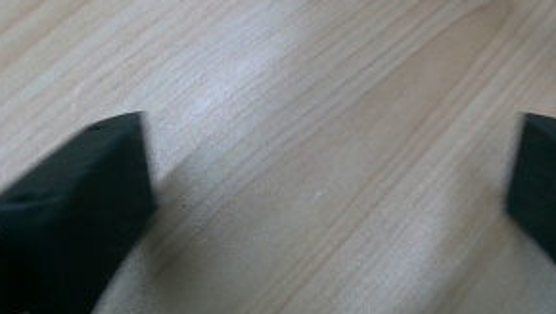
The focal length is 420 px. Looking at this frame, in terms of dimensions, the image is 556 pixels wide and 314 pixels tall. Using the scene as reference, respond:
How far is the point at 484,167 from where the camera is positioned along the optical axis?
0.107 meters

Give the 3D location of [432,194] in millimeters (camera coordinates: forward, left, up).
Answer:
(105, -40, -10)

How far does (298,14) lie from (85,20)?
2.46 inches

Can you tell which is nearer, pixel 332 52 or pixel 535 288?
pixel 535 288

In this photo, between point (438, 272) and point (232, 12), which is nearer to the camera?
point (438, 272)

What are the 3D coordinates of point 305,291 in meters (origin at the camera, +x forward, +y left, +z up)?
(0.097, -0.007, -0.032)

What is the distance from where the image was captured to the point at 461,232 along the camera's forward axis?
0.101 meters

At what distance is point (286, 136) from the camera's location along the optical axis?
0.111m

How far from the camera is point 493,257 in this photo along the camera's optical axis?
99 millimetres

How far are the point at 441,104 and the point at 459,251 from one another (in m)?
0.041

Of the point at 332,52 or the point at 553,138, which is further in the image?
the point at 332,52

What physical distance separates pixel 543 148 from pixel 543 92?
4.5cm

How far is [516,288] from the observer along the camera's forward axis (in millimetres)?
97

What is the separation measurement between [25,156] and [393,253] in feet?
0.315

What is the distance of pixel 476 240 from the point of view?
101 millimetres

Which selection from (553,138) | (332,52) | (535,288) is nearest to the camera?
(553,138)

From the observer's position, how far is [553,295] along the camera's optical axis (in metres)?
0.097

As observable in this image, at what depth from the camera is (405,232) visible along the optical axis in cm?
10.2

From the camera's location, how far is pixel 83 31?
124mm

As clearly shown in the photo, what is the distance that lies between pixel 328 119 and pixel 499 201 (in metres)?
0.050

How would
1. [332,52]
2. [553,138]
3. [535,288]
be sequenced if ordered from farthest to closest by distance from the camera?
[332,52]
[535,288]
[553,138]

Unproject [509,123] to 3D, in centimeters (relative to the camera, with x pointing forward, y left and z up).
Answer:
(11.2, -6.5, 0.9)
